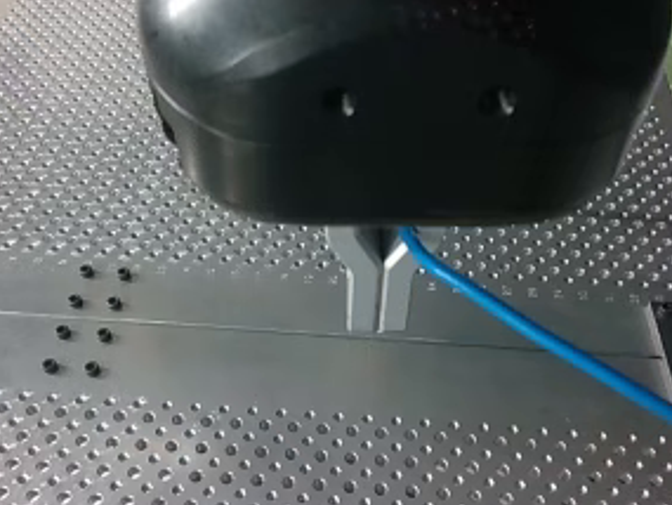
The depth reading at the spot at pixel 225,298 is 56.0 centimetres.
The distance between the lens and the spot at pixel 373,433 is 48.5 centimetres.
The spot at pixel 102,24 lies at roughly 81.8 centimetres from the camera.
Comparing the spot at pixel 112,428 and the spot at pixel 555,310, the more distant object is the spot at pixel 555,310.
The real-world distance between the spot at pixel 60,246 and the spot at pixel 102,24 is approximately 34.1 centimetres.
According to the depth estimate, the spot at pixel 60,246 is 59.1 centimetres from the camera.
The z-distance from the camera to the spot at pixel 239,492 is 45.6 centimetres.
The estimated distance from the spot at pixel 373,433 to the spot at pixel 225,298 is 16.1 centimetres.
